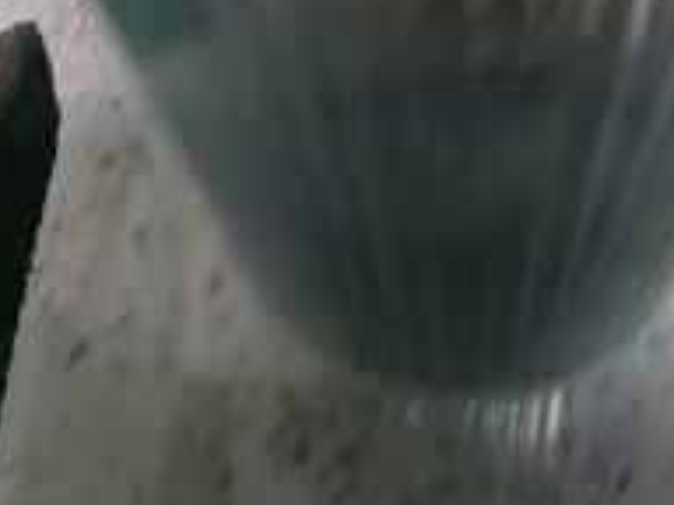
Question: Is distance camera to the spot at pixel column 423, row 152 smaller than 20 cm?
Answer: yes

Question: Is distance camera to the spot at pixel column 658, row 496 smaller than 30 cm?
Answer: yes

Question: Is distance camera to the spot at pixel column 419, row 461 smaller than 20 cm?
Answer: yes

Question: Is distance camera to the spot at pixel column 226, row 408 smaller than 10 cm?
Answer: no

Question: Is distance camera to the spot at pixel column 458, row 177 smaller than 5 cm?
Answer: no

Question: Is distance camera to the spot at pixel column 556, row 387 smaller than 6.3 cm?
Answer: no

